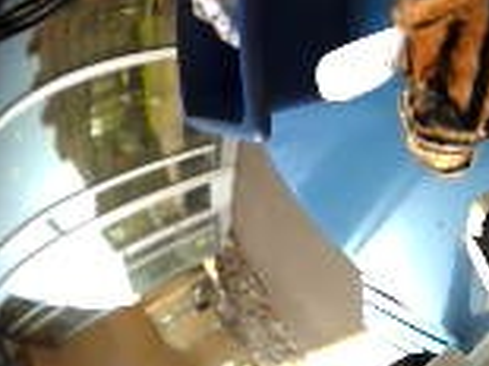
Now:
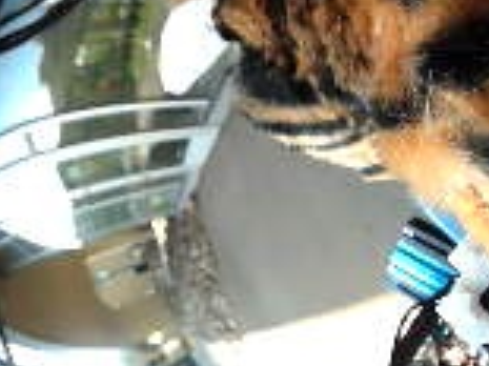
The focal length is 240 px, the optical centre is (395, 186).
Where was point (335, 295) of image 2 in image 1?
hidden
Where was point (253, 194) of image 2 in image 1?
[280, 223]
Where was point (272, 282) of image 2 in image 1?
[317, 303]
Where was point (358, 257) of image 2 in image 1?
hidden
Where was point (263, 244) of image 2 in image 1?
[300, 269]
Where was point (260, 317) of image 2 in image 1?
[315, 336]
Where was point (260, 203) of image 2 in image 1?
[287, 231]
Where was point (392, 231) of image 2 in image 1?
hidden
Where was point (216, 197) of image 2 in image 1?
[248, 231]
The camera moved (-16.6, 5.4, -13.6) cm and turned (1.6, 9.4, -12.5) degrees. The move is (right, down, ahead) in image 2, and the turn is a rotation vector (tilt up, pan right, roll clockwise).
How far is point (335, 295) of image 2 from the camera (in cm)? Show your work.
Same point in image 1: hidden, so can't triangulate
Depth ≈ 180.5 cm
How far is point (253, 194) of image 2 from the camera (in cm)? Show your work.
Same point in image 1: (280, 223)
Lens distortion: too large to triangulate
Depth ≈ 214.0 cm
